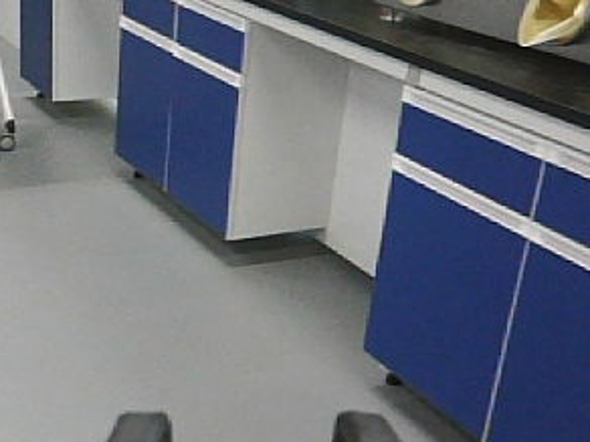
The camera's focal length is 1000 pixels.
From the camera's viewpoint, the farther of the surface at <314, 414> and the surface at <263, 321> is the surface at <263, 321>.
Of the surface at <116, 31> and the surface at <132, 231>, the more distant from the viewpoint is the surface at <116, 31>.
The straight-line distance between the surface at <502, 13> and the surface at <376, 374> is 2.8 ft.
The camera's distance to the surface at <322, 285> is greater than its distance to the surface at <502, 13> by 2.4 ft.
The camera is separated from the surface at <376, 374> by 7.5 ft.
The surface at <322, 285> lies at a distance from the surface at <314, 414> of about 2.1 ft.
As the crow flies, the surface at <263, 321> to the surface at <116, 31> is 5.8 ft.
